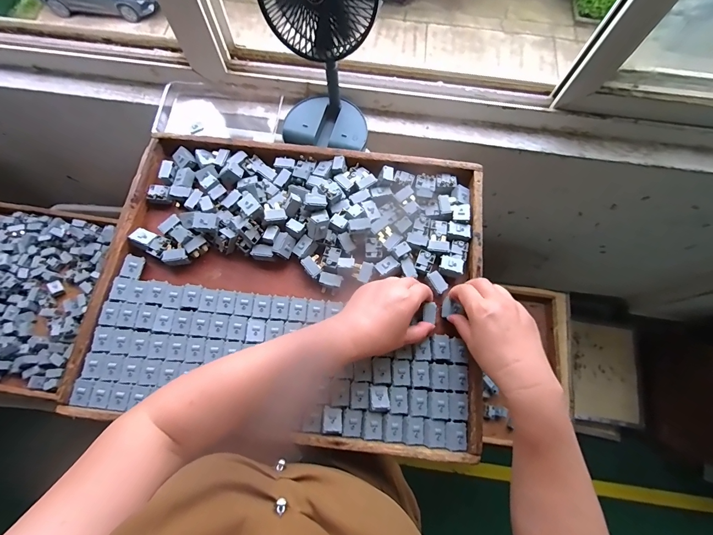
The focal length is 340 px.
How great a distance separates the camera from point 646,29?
50.0 centimetres

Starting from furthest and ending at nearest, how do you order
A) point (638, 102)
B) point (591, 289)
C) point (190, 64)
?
point (591, 289)
point (190, 64)
point (638, 102)

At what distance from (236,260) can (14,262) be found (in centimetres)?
69.4

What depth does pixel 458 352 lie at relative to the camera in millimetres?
418

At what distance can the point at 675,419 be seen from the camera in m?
1.310

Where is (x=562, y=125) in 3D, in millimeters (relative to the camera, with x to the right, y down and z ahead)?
(401, -277, 654)

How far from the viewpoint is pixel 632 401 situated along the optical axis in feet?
4.527

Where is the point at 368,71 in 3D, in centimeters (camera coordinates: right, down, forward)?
(2.4, -39.7, 68.2)

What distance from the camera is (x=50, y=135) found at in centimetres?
108.8

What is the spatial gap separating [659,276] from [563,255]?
35.2cm

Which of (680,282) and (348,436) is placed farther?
(680,282)

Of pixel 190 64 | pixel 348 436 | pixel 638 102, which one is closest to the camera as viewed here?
pixel 348 436

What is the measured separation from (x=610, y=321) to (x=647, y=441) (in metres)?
0.513

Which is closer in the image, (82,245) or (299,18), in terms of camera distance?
(299,18)

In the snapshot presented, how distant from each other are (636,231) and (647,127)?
39.6cm

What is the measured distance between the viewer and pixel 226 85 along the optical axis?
0.707m

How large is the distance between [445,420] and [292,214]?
33.1cm

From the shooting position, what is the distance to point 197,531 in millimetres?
222

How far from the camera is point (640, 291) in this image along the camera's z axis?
4.178 ft

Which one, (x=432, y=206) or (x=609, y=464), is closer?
(x=432, y=206)

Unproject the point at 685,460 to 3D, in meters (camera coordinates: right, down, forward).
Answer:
(1.242, 0.727, 1.266)

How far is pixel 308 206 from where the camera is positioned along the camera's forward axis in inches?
18.52

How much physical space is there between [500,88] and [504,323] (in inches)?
21.17
